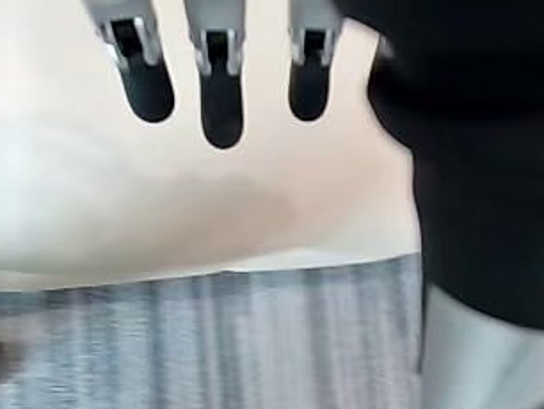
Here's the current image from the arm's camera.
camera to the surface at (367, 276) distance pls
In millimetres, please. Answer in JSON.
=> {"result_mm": 698}
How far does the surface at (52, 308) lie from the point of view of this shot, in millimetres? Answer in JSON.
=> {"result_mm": 527}
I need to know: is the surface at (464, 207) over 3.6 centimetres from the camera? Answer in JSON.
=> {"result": true}
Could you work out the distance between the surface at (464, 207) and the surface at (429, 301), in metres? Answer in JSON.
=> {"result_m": 0.016}
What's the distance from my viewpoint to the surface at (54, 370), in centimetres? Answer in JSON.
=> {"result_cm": 51.6}
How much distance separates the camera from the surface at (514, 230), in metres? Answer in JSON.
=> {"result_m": 0.057}
